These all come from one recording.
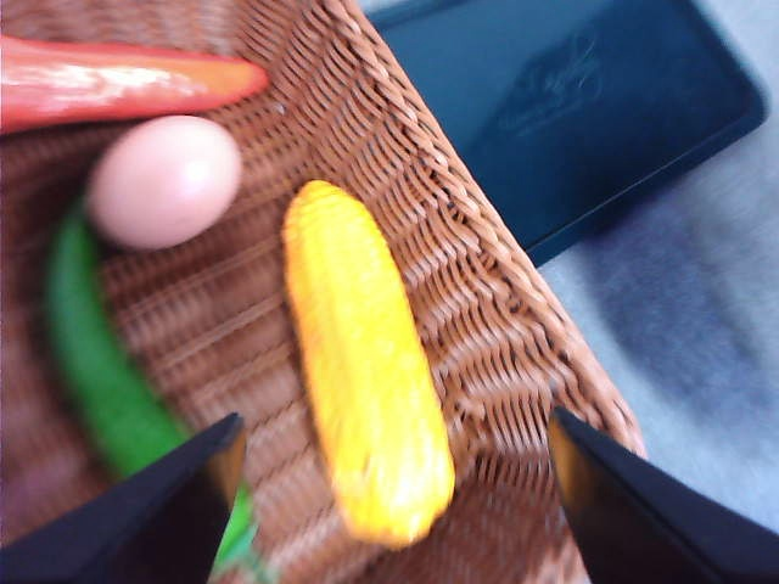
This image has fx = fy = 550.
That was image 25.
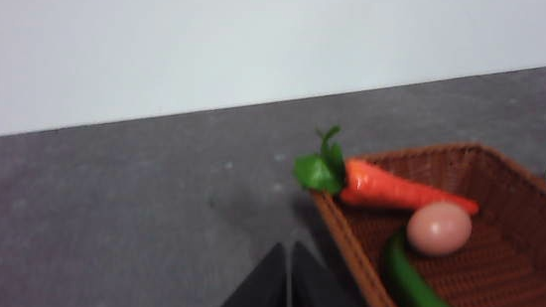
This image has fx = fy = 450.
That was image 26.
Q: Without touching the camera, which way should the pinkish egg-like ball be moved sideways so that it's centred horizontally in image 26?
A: left
